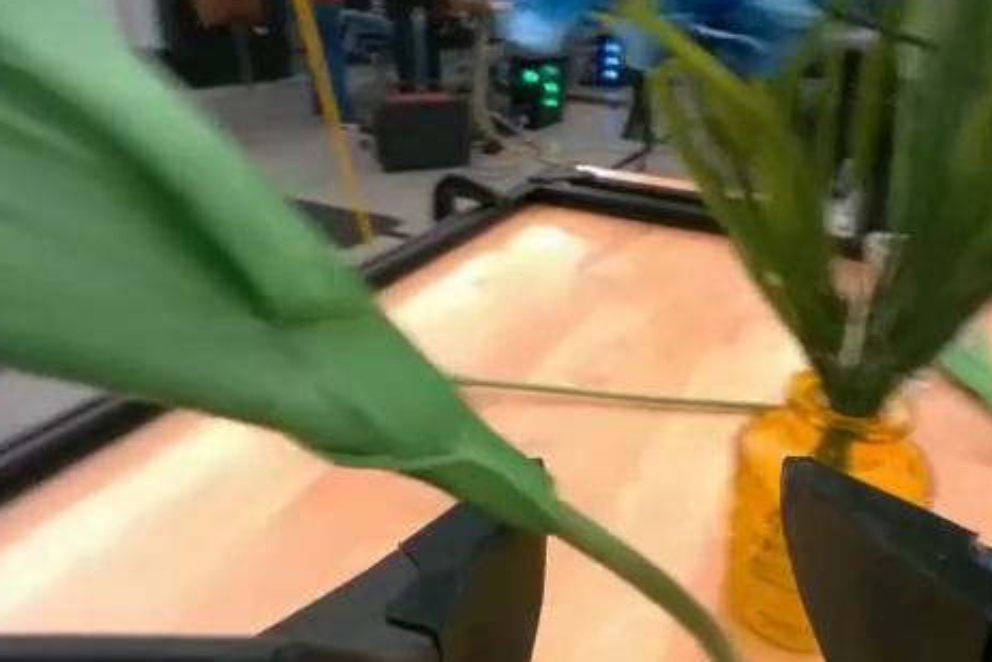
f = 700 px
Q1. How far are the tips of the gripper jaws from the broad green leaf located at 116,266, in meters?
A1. About 0.078m straight-line.

